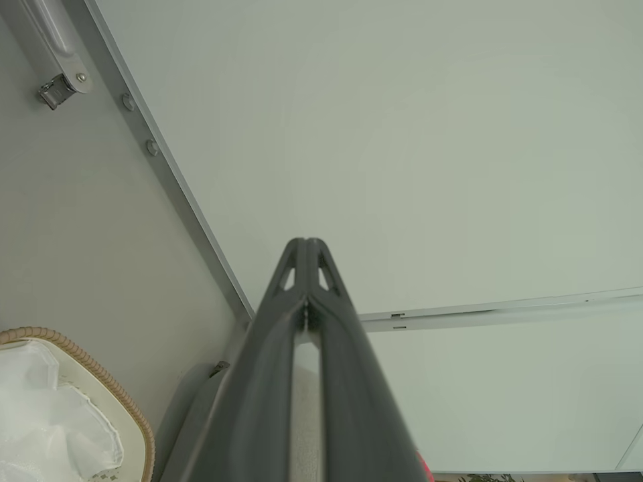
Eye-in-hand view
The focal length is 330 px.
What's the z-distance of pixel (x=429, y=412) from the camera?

110.3 centimetres

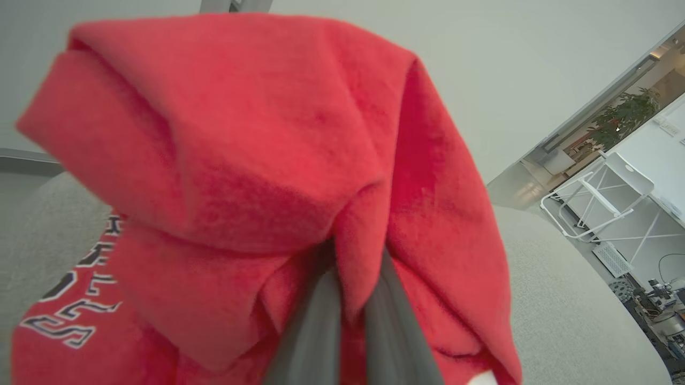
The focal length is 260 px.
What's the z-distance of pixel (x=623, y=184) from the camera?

204.6 centimetres

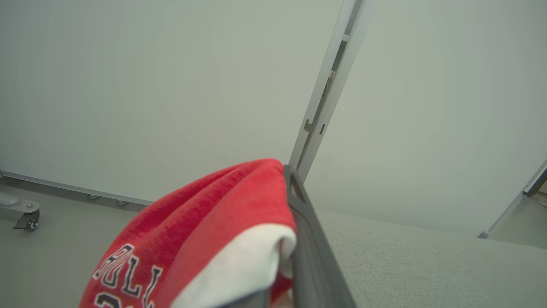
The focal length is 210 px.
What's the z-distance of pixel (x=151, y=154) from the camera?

64.0 centimetres

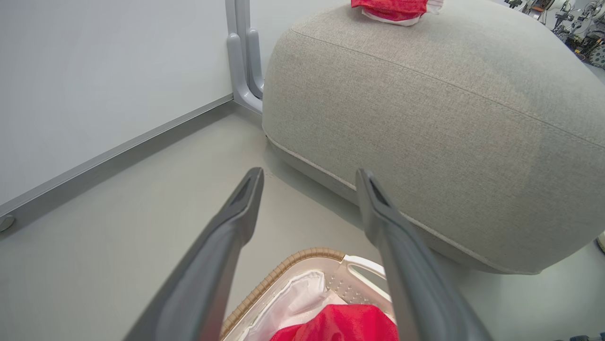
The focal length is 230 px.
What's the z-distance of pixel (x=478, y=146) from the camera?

27.1 centimetres

